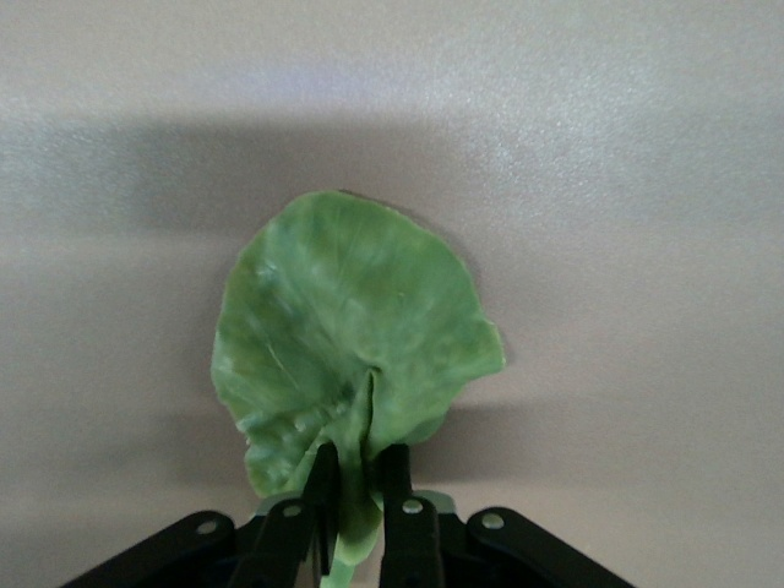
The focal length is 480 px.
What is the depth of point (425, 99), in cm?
13.1
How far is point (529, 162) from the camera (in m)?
0.136
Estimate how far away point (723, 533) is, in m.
0.173
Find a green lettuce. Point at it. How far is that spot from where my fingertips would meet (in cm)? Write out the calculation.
Where the fingertips would meet: pixel (363, 468), depth ≈ 16.4 cm
Green lettuce: pixel (355, 330), depth ≈ 13.2 cm
Ahead = object depth - fingertip depth = 13.2 - 16.4 = -3.2 cm
Right of the fingertips ≈ 0.0 cm
Down from the fingertips ≈ -5.0 cm
Distance = √(ahead² + right² + down²) = √((-3.2)² + 0.0² + (-5.0)²) = 5.9 cm
